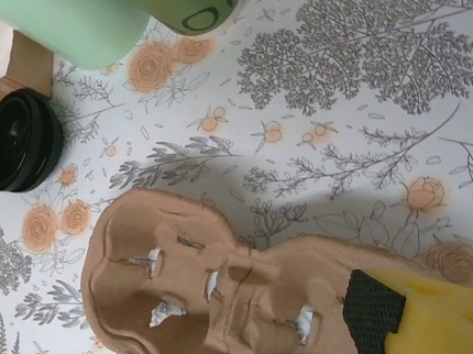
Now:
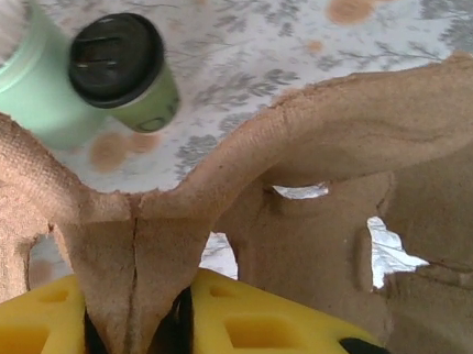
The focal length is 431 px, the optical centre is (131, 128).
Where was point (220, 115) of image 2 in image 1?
[298, 2]
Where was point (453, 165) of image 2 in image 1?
out of view
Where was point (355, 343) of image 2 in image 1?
on the gripper
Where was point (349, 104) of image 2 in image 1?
out of view
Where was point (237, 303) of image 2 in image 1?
on the gripper
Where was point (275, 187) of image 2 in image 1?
out of view
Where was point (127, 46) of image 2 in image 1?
out of view
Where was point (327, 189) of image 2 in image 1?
out of view
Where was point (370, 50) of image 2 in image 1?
out of view
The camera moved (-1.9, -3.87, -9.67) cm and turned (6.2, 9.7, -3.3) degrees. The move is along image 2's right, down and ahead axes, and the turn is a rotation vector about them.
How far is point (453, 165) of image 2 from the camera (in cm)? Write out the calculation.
In image 1: out of view, so can't triangulate
Depth by eye ≈ 9.8 cm
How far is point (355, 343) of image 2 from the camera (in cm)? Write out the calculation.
In image 1: it moves with the camera, so can't triangulate
Depth by eye ≈ 6.1 cm
